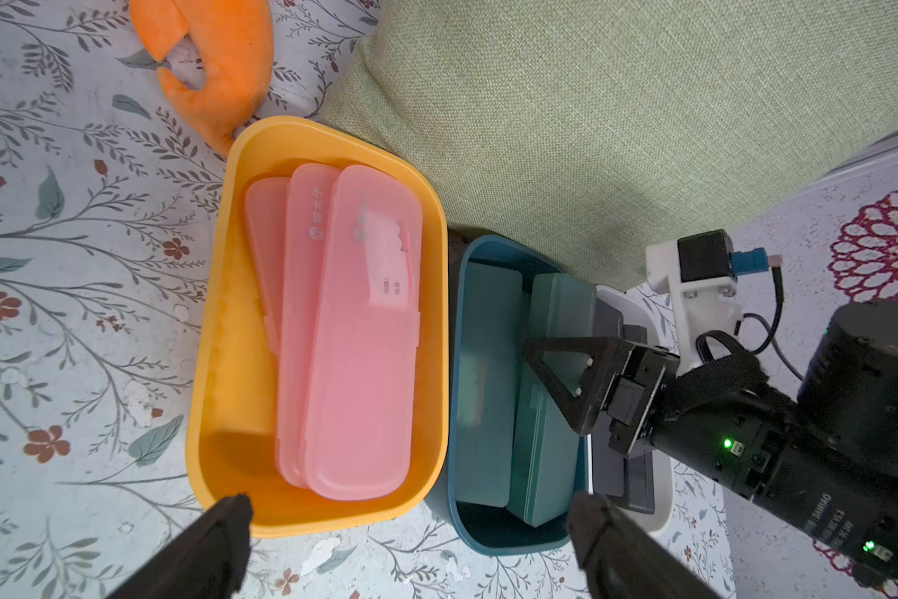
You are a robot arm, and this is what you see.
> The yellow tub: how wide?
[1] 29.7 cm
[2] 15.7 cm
[2] 15.7 cm
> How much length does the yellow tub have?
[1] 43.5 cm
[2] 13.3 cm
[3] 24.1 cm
[3] 24.1 cm
